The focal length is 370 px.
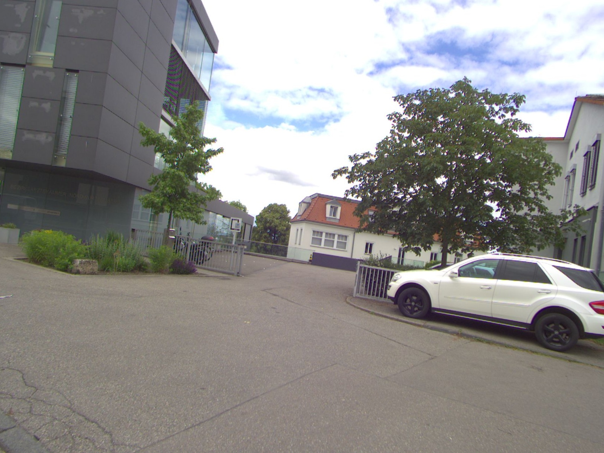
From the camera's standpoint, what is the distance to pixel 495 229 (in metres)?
11.2

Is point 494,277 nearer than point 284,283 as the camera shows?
Yes

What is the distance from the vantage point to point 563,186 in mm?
21625

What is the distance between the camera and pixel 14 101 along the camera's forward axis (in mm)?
13227

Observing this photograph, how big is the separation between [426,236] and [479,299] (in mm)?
3446

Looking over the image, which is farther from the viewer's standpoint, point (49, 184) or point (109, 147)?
point (49, 184)

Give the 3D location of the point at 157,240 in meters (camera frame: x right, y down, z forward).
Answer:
(-5.90, 0.55, 15.28)

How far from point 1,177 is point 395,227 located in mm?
20274

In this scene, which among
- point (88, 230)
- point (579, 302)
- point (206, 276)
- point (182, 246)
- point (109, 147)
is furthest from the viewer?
point (88, 230)

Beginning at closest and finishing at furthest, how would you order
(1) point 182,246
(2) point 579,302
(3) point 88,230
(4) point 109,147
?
1. (2) point 579,302
2. (4) point 109,147
3. (1) point 182,246
4. (3) point 88,230

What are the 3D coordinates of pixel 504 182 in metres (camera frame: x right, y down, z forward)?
(6.03, -1.24, 11.06)

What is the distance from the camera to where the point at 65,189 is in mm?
16051

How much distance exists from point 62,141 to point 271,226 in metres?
57.6

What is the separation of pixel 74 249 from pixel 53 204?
8.67m

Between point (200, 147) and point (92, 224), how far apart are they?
22.7ft

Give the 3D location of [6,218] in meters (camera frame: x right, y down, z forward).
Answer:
(-12.61, -0.32, 16.07)

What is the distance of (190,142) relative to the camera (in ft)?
40.4

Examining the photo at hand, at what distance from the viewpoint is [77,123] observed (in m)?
12.7

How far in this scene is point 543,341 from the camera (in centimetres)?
743

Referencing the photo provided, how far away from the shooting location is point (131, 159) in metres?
15.0

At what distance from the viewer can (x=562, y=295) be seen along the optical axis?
24.4 ft

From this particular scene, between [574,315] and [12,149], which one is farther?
[12,149]

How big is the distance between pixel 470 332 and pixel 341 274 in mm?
15228
